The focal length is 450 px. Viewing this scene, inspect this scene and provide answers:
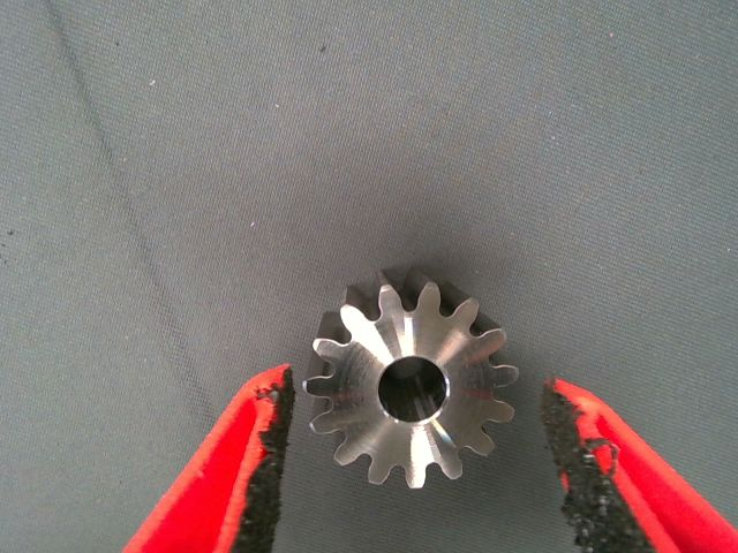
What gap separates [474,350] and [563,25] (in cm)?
9.5

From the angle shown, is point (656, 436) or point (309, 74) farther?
point (656, 436)

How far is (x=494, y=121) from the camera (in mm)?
126

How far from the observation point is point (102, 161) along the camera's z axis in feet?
0.403

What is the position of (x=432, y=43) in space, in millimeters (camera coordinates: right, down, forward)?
(15, -65, 122)

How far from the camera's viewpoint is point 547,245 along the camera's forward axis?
0.133 m

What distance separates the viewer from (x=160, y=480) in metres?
0.143

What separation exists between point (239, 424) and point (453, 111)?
9.8 cm

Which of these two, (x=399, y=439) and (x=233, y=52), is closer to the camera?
(x=399, y=439)

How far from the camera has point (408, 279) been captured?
0.104 meters

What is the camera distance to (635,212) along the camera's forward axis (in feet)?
0.437

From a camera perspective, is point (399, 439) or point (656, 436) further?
point (656, 436)

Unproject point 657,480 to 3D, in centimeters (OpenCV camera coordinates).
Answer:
(4.0, 2.8, 6.4)

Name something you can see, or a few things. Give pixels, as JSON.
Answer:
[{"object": "smaller gear", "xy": [413, 373]}]

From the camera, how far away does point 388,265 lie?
5.17 inches

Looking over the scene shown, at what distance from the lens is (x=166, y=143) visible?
123 mm

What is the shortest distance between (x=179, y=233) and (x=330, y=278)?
1.75 inches

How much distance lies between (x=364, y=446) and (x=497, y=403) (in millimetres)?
30
